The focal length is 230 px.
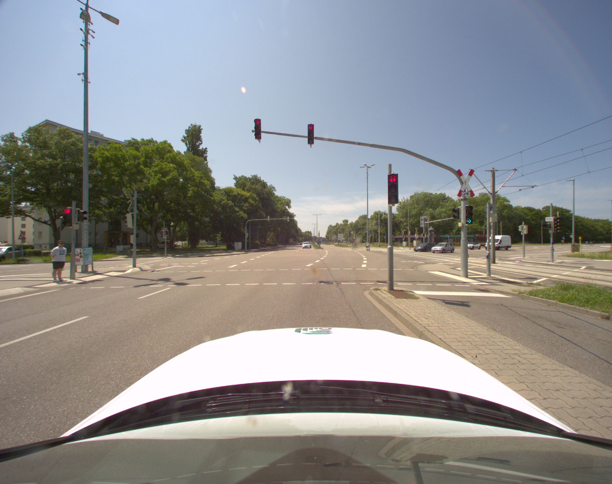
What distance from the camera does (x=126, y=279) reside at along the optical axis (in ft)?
32.8

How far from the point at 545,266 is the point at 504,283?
418 inches

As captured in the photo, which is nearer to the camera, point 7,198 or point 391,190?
point 391,190

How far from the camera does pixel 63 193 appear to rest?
32168 millimetres

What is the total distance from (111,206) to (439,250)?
1888 inches

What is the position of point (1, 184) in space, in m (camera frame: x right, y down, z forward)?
(-40.92, -7.38, 30.36)

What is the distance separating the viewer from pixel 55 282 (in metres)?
9.52

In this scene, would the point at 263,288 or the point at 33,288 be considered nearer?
the point at 263,288

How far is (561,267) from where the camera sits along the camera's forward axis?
46.7ft

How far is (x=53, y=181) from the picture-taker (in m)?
28.6

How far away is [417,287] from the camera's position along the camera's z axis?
24.6 feet

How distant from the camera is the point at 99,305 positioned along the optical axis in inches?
226

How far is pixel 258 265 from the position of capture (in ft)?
48.3

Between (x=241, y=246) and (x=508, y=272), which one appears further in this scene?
(x=241, y=246)

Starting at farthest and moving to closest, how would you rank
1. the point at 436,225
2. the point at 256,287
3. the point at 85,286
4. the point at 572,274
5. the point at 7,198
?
the point at 436,225, the point at 7,198, the point at 572,274, the point at 85,286, the point at 256,287

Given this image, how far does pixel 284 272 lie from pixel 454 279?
24.7 ft

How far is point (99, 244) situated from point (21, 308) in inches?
2164

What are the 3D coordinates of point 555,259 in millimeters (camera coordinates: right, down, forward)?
(20727, 1604, 19362)

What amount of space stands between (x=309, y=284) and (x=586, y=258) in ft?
87.4

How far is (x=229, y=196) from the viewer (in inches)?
1605

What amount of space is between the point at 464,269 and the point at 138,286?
53.1 ft

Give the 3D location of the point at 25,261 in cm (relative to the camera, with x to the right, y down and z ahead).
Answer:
(-2641, 189, 2123)

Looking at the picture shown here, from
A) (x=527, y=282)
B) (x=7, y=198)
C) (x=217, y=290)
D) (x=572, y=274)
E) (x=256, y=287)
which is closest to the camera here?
(x=217, y=290)
